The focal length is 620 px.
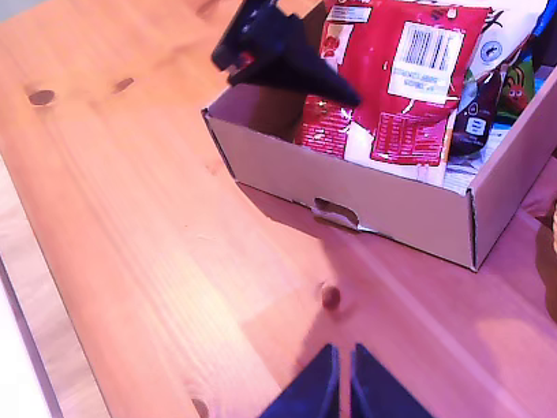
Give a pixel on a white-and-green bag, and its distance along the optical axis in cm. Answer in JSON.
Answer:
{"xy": [489, 41], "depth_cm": 40.0}

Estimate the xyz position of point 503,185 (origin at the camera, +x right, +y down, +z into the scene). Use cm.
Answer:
(12.5, -1.4, 33.6)

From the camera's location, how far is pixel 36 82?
0.66 meters

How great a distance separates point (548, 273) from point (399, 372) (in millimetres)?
105

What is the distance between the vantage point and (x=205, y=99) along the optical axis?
1.829 ft

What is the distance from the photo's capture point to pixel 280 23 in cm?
35.0

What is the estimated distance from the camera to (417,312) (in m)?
0.35

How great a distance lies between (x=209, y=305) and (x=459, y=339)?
0.16m

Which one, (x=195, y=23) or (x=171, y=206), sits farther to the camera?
(x=195, y=23)

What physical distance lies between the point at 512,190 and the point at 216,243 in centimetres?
20.0

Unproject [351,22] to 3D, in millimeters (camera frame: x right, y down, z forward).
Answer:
(50, -126, 420)

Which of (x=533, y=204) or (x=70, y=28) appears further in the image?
(x=70, y=28)

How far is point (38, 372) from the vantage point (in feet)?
1.31

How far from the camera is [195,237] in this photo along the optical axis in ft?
1.45

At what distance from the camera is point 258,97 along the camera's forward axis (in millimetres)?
447

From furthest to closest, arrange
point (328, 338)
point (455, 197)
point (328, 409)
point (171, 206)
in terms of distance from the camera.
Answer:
1. point (171, 206)
2. point (328, 338)
3. point (455, 197)
4. point (328, 409)

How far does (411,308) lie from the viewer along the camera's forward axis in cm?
35.4

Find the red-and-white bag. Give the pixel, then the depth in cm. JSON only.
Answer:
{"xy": [400, 88], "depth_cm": 40.5}

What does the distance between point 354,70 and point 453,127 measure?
7.7 centimetres
